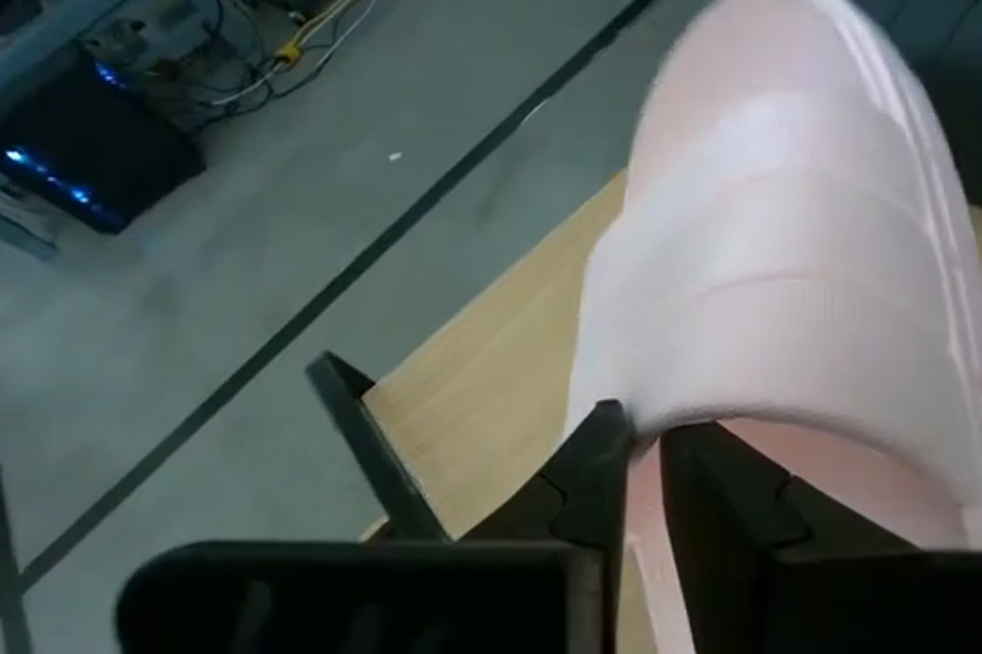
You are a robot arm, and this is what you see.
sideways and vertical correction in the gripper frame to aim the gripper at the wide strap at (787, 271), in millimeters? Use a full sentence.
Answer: In gripper coordinates, pointing the fingers straight at the wide strap at (787, 271) calls for a shift of 30 mm right and 28 mm up.
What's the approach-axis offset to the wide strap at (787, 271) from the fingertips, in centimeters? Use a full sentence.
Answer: In the gripper's forward direction, the gap from the tips to the wide strap at (787, 271) measures 1.2 cm.
